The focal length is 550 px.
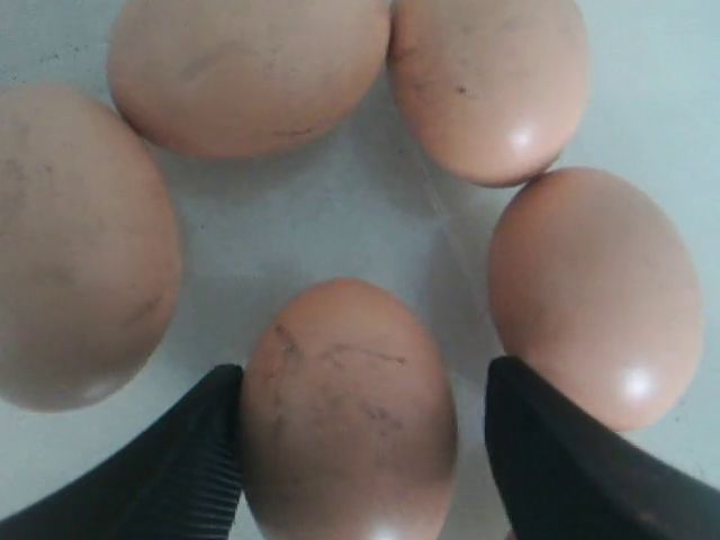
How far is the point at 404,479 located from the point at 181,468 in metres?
0.036

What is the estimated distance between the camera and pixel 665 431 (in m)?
0.163

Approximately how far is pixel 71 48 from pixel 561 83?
0.112 metres

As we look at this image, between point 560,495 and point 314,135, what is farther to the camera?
point 314,135

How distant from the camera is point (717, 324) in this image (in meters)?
0.172

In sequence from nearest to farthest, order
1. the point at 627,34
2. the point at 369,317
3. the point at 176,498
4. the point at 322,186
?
1. the point at 176,498
2. the point at 369,317
3. the point at 322,186
4. the point at 627,34

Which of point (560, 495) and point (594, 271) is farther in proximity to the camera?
point (594, 271)

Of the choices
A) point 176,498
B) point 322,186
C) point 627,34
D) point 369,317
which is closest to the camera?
point 176,498

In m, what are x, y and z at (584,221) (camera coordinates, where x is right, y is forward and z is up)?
(0.045, 0.111, 0.005)

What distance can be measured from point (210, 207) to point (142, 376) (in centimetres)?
4.2

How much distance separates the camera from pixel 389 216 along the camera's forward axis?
0.485 ft

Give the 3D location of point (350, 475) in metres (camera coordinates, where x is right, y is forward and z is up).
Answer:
(-0.001, 0.090, -0.037)

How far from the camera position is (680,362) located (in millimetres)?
110

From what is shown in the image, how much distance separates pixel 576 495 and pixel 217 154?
0.084 metres

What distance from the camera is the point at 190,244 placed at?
134 mm

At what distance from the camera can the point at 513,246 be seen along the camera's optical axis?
11.3 cm

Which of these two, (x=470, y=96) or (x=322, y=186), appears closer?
(x=470, y=96)

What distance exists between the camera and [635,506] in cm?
6.6

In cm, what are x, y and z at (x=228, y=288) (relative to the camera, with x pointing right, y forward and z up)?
(-3.2, 13.6, -1.0)

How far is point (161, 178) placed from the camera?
4.13 inches

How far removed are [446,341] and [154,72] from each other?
0.096m

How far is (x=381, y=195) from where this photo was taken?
0.486 ft

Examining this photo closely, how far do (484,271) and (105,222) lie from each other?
0.099m
